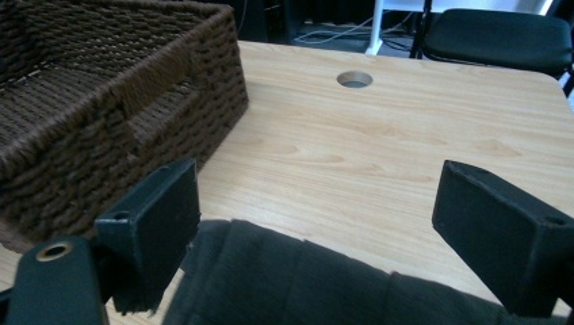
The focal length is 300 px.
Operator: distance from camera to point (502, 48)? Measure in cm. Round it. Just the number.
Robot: 82
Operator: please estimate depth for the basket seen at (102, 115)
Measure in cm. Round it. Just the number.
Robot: 19
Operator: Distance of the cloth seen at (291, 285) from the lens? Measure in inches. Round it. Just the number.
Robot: 7
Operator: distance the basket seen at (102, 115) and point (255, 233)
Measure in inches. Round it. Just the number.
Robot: 5
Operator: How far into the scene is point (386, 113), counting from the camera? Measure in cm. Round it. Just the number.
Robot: 35
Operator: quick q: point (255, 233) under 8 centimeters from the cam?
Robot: nope
